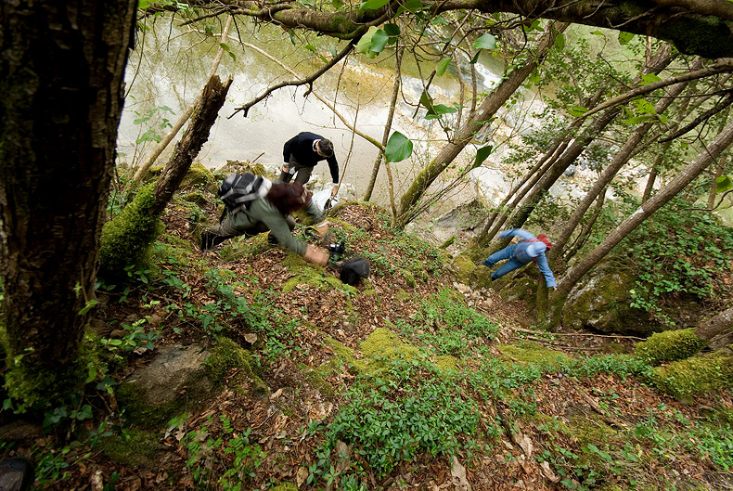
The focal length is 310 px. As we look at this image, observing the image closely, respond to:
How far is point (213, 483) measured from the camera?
71.7 inches

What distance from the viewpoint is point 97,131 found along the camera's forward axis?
2.53 ft

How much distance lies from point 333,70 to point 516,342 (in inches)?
490

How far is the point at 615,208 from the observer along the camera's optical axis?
7086 millimetres

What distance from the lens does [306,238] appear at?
16.6 feet

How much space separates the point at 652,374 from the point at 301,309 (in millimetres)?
4678

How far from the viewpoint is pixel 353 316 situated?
393 centimetres

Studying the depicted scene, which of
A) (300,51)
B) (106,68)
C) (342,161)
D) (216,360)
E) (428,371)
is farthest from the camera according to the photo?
(342,161)

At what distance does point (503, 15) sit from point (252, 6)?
73.5 inches

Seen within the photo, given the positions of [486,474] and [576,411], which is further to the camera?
[576,411]

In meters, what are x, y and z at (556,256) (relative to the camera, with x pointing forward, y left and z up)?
(6.80, -4.10, -0.24)

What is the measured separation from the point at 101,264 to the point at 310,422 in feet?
6.09

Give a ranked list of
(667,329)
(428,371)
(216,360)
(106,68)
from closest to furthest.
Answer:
1. (106,68)
2. (216,360)
3. (428,371)
4. (667,329)

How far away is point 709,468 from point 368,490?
3.47 m

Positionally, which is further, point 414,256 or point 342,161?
point 342,161

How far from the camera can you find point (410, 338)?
162 inches

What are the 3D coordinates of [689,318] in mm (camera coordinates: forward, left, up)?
(5402, -5556, -1260)

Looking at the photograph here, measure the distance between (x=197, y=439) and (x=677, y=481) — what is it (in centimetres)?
411

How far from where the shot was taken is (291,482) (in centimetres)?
208

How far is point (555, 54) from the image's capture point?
213 inches

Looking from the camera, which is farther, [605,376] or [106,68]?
[605,376]

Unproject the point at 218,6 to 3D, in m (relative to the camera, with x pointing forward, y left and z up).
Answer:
(2.59, 1.22, 1.96)

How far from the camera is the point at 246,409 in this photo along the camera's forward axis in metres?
2.27
